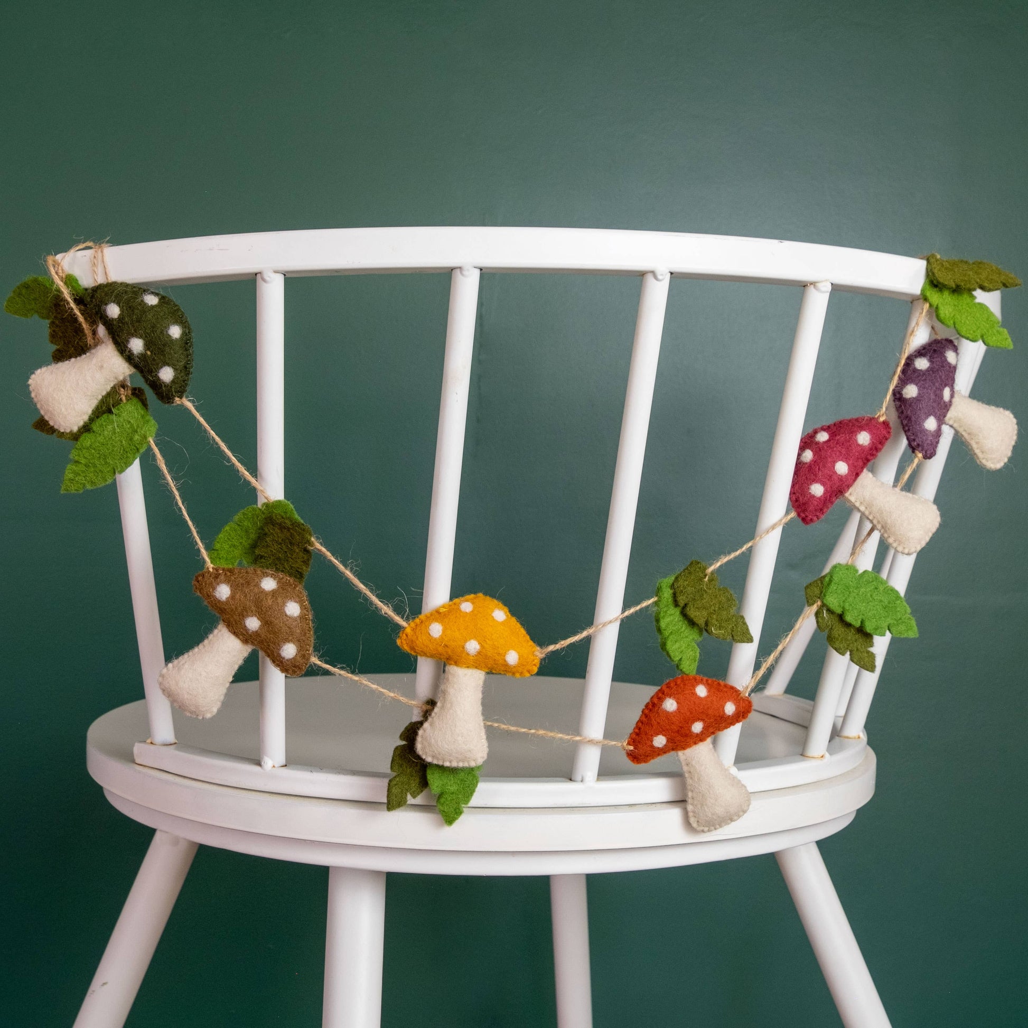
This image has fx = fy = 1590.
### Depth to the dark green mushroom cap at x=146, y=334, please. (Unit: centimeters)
Roughly 85.3cm from the viewpoint.

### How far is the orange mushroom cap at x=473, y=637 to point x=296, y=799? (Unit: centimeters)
Just about 14.8cm.

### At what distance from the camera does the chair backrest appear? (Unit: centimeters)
85.4cm, roughly.

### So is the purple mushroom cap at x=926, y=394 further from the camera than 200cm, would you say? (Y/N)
N

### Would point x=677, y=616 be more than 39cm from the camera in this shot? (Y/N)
Y

